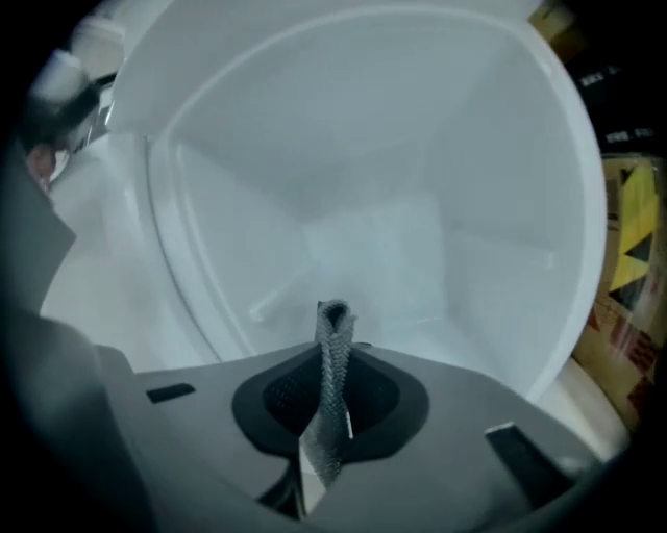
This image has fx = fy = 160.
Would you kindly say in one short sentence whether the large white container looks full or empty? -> The large white container looks empty.
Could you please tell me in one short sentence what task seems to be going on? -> A gripper is being held over a white container, perhaps to put something in or take something out.
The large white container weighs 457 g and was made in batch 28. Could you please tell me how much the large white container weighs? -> 457 g
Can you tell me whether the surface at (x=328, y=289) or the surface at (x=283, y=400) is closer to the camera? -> The surface at (x=283, y=400)
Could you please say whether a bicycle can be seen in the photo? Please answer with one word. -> No
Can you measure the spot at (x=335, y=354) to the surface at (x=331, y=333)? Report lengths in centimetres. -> About 1.3 cm
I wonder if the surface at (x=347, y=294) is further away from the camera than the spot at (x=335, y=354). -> Yes
